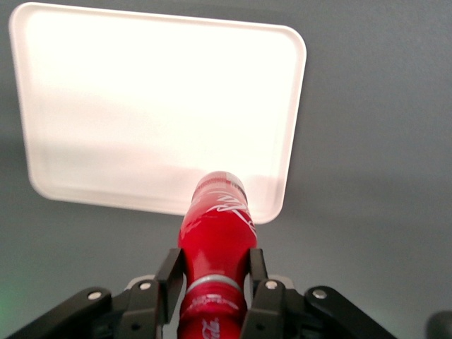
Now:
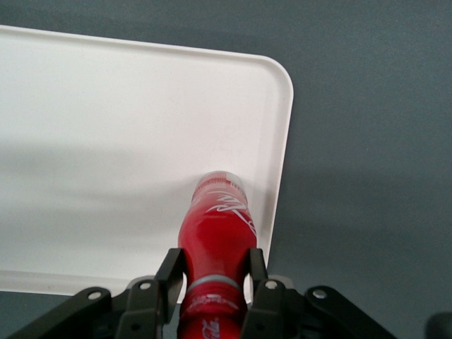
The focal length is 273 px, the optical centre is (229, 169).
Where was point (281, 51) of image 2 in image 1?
[298, 22]
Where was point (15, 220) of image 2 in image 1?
[101, 152]
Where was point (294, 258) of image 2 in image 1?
[306, 187]
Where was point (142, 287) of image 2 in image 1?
on the gripper
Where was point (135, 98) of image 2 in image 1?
[189, 60]
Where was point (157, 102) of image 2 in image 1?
[204, 62]
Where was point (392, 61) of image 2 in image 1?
[386, 28]
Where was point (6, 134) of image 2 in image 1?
[98, 88]
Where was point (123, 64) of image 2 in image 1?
[181, 35]
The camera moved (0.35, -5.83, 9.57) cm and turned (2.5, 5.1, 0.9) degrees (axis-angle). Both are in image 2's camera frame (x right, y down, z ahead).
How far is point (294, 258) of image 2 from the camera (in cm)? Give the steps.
In image 1: (306, 187)
Lens distortion: small
Corrected for the turn = (306, 187) rotated by (-2.5, -5.1, -0.9) degrees = (281, 198)
Disparity in y = 198 - 258 = -60 px
Pixels from centre = 198 - 169 = 29 px
Depth = (focal length * move down - pixels from centre * move ahead) / disparity = (273 * (-5.83) - 29 * 9.57) / (-60) = (-1591.59 - 277.53) / (-60) = -1869.12 / (-60) = 31.2 cm
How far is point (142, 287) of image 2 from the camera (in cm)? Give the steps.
In image 1: it moves with the camera, so can't triangulate
Depth by eye: about 10.8 cm
